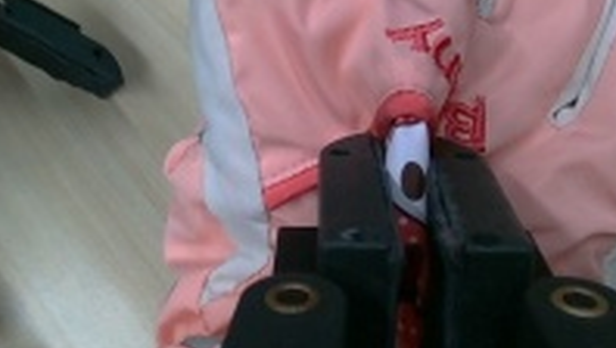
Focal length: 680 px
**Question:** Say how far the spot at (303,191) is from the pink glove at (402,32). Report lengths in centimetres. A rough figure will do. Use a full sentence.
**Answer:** The vector from the spot at (303,191) to the pink glove at (402,32) has a length of 3 centimetres.

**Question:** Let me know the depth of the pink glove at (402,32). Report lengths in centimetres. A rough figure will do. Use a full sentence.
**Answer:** The pink glove at (402,32) is at a depth of 10 centimetres.

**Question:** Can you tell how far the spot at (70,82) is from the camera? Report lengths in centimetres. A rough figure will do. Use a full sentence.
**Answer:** The camera sees the spot at (70,82) at a depth of 21 centimetres.

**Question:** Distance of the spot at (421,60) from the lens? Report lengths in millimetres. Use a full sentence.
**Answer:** Along the camera's viewing axis, the spot at (421,60) is 100 millimetres out.

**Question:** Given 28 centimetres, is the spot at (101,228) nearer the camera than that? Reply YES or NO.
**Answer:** YES

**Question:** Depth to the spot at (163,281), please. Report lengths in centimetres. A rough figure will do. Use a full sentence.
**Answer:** The spot at (163,281) appears at a camera distance of 20 centimetres.

